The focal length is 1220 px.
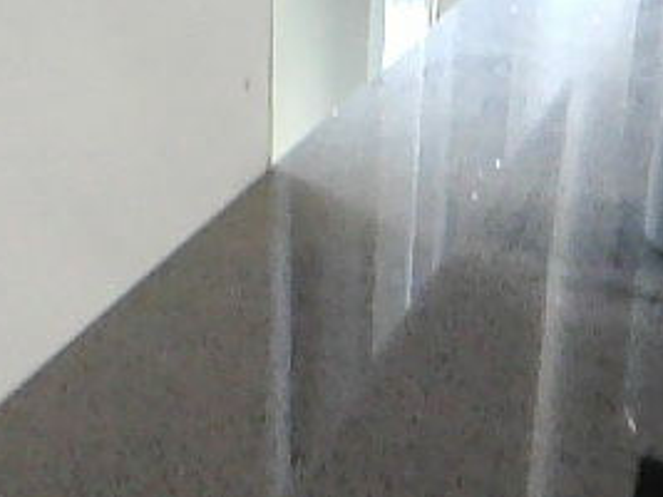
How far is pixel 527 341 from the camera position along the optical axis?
0.601 metres

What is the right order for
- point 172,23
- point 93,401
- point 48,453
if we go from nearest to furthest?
point 48,453
point 93,401
point 172,23

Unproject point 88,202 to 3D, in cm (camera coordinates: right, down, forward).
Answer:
(-11.5, -2.2, 57.3)

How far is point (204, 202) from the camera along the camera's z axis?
69.4 centimetres

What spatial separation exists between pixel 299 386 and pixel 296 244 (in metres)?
0.141

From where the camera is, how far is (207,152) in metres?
0.685

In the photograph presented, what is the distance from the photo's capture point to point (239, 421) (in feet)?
1.747

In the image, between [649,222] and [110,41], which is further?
[649,222]

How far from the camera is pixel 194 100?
65.7 centimetres

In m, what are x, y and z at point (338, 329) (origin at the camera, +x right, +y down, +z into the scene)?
(0.004, 0.040, 0.606)

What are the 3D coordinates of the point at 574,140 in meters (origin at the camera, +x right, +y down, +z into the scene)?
(0.165, -0.074, 0.836)

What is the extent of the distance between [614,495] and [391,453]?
0.090 meters

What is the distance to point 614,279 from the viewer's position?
66.0 cm

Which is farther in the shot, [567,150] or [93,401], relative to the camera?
[567,150]

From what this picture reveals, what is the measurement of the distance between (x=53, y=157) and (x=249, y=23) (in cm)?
20.5

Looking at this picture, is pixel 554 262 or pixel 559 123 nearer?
pixel 554 262

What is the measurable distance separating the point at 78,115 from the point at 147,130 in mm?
70

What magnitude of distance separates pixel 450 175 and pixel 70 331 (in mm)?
290

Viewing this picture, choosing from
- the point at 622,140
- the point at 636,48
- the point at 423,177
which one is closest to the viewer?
the point at 423,177

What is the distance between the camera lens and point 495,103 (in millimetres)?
895

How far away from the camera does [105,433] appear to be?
0.520 metres

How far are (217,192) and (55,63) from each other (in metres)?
0.202

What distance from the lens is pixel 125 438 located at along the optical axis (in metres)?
0.517
